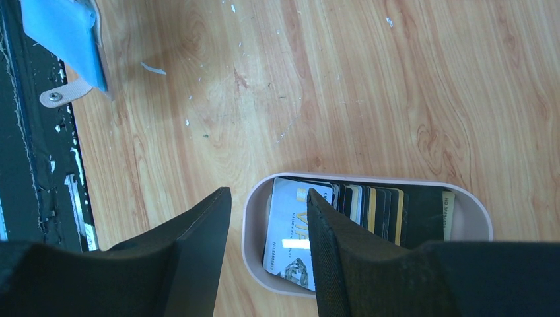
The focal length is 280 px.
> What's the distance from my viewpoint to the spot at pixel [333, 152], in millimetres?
269
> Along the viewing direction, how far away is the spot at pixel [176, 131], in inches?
11.8
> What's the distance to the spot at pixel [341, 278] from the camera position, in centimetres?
6.6
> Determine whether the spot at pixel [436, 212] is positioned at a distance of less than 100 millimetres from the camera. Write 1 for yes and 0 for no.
0
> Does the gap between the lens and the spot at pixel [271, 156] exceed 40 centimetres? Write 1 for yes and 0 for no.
0
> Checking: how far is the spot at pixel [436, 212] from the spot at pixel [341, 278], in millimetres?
197
